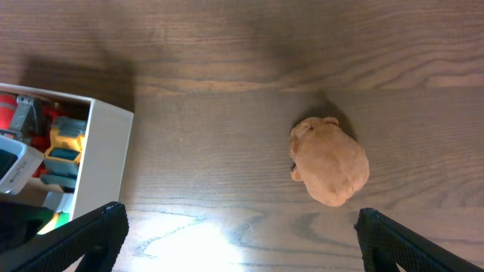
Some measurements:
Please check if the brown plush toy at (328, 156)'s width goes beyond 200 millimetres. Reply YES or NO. NO
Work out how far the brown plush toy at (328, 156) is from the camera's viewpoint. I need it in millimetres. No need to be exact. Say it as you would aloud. two hundred eighty-two millimetres
